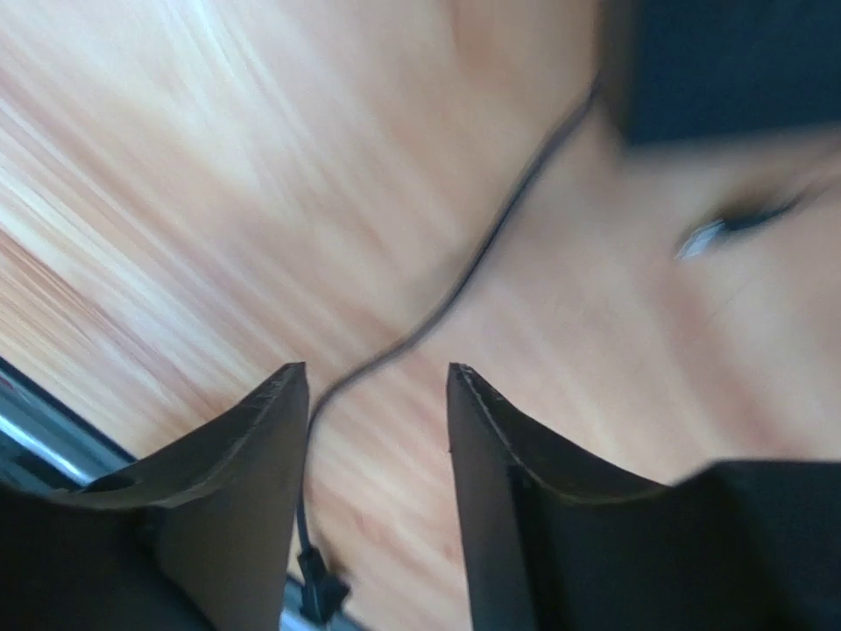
teleop check: sideways distance from claw to the thin black power lead near x=324, y=588?
Answer:
Left by 2.8 cm
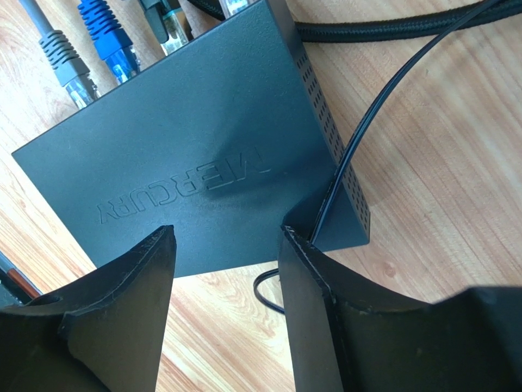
teleop check: sideways distance from claw to the blue plug?
Answer:
Left by 4.7 cm
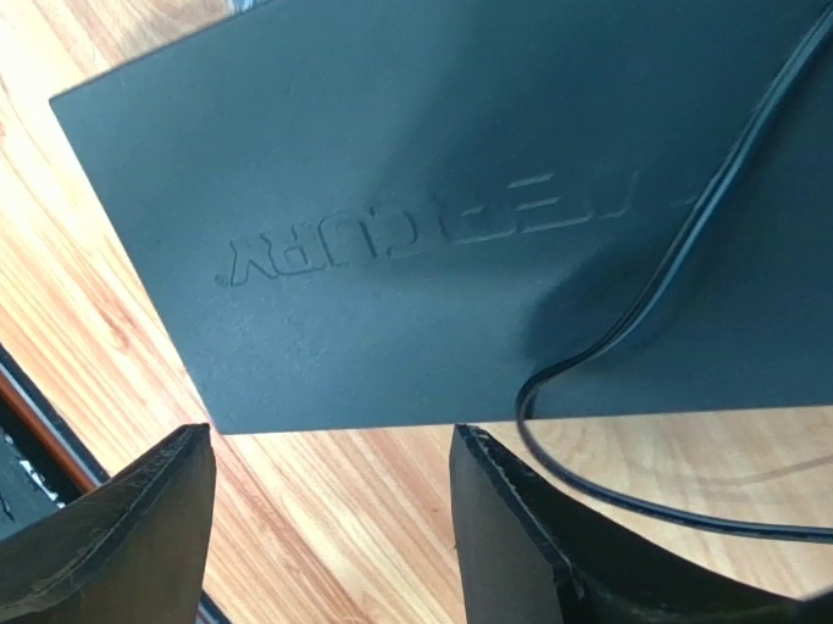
teleop check: sideways distance from claw to the thin black power lead?
Answer:
Right by 7.0 cm
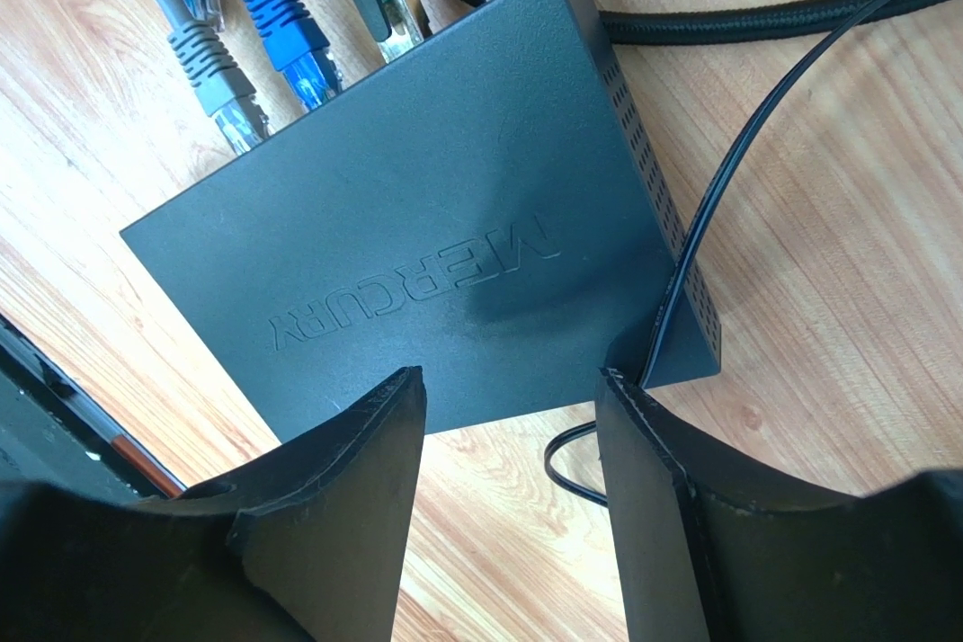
teleop check: sideways distance from claw to the thin black power lead near x=737, y=150?
Answer:
Right by 5.3 cm
